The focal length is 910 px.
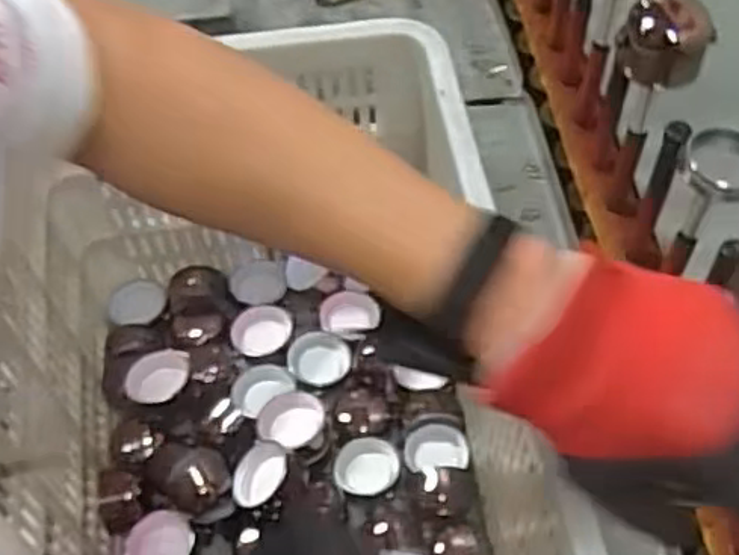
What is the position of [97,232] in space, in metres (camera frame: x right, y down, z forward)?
(-0.243, -0.038, 0.854)

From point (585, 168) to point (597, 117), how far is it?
44 mm

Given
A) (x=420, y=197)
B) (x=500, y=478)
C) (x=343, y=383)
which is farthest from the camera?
(x=343, y=383)

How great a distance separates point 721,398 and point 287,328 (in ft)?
1.842

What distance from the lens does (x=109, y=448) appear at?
2.666ft

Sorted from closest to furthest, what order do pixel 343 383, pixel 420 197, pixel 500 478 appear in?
pixel 420 197 → pixel 500 478 → pixel 343 383

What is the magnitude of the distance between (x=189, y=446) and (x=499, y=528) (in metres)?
0.270

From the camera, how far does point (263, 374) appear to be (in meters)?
0.834

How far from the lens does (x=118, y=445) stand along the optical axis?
82.3 centimetres

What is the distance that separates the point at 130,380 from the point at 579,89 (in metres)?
0.467

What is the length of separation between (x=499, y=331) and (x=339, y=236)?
0.079 meters

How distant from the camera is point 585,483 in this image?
0.400 m

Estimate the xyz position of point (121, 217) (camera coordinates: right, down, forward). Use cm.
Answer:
(-22.1, -5.1, 85.2)

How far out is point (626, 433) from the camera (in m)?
0.364

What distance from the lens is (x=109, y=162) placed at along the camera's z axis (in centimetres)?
43.0

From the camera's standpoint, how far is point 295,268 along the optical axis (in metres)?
0.901

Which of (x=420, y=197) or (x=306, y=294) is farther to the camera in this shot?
(x=306, y=294)

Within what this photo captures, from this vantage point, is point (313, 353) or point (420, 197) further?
point (313, 353)

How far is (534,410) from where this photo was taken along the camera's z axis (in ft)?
1.245

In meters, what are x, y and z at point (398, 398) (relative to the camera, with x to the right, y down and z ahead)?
(0.027, 0.113, 0.837)

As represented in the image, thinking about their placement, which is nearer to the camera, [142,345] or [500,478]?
[500,478]

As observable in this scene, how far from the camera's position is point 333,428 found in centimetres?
80.6

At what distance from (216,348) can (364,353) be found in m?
0.137
